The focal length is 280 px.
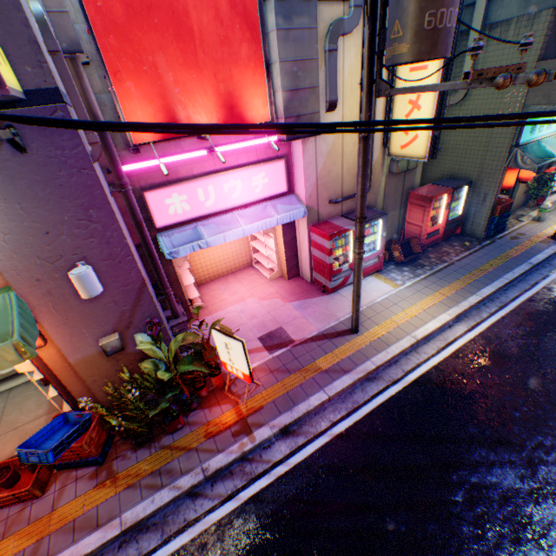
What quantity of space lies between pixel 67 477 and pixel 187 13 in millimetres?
8598

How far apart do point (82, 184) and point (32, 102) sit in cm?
98

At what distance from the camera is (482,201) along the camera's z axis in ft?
33.3

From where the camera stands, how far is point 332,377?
6.29 meters

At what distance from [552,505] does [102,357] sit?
7.63 metres

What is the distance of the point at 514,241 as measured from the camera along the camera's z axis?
10.3 m

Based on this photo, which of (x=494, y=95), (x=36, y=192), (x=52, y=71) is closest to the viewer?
(x=52, y=71)

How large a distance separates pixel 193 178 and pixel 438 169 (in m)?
9.74

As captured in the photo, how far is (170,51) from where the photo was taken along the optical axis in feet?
16.1

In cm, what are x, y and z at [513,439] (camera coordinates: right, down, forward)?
(426, 291, 502)

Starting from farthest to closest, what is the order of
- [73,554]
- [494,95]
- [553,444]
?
1. [494,95]
2. [553,444]
3. [73,554]

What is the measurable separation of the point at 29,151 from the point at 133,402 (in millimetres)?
4059

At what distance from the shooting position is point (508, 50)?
8133mm

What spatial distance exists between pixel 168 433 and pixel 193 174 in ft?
18.9

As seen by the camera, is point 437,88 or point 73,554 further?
point 73,554

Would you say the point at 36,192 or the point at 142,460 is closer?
the point at 36,192

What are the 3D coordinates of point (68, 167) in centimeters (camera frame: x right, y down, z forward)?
(-277, -146, 367)

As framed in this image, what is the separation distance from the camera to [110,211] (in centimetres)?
412

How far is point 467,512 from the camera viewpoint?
427cm

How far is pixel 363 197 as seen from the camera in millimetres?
5387

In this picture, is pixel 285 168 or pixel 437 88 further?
pixel 285 168

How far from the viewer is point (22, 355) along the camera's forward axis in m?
3.68

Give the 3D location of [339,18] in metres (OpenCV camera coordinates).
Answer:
(1.39, -5.90, 6.32)
